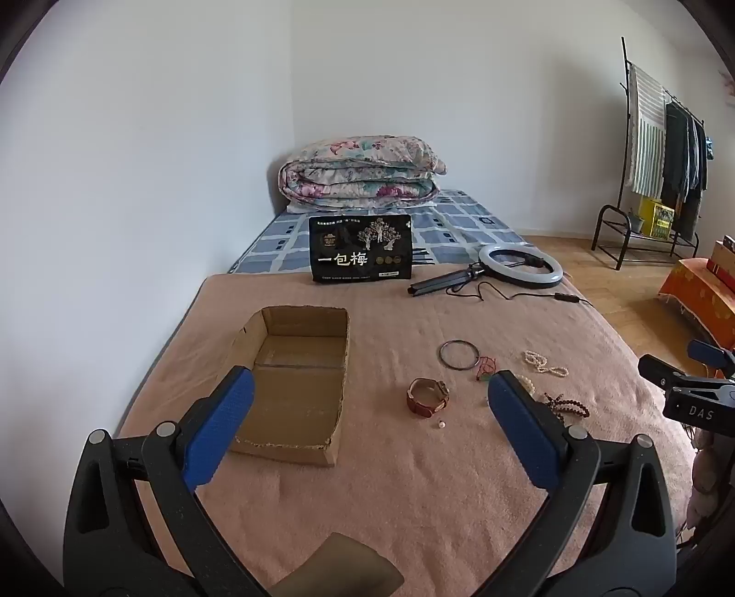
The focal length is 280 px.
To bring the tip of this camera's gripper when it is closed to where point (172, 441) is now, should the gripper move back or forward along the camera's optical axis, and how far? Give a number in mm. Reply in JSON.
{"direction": "back", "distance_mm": 70}

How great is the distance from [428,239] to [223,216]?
2.187 ft

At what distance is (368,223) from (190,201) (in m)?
0.449

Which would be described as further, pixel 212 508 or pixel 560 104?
pixel 560 104

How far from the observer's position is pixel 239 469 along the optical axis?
281 millimetres

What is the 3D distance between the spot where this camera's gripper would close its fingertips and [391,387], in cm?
29.5

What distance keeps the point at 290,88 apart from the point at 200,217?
119.8 cm

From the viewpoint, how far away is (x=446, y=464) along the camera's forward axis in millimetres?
289

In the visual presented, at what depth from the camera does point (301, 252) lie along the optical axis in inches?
33.69

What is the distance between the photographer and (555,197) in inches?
65.59

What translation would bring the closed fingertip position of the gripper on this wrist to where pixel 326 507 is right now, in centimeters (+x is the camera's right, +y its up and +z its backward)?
(-4.7, -21.2, -11.8)

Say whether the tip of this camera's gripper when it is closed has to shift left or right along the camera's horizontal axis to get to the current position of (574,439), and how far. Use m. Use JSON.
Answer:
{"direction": "right", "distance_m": 0.064}

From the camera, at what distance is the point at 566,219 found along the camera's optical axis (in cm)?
174.5

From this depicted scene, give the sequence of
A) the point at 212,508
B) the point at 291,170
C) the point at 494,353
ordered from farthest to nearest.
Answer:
the point at 291,170 → the point at 494,353 → the point at 212,508

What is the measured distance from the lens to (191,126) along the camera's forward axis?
1.708ft

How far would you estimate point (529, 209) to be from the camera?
5.660ft

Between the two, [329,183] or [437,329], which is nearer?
[437,329]

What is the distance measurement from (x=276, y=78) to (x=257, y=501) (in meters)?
1.576

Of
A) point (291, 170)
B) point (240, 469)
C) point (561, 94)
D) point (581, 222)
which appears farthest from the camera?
point (581, 222)

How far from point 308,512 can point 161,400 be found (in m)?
0.306

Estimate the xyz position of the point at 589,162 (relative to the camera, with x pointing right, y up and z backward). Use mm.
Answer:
(1662, 957, -1489)

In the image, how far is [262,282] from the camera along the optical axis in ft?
2.202

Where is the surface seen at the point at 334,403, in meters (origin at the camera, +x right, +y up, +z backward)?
(-0.048, -0.160, -0.374)

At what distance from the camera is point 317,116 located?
4.655 feet

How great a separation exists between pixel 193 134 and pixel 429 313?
71.8cm

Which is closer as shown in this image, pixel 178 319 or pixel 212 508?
pixel 212 508

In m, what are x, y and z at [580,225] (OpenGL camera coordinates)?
(1.701, 0.510, -1.762)
